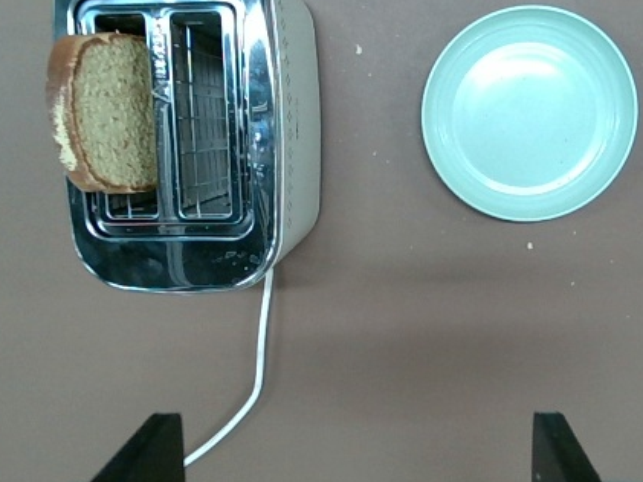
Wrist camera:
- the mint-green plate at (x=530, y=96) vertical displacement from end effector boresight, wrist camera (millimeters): 127 up
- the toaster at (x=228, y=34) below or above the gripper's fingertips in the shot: above
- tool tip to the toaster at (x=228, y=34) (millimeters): 303
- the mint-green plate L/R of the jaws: right
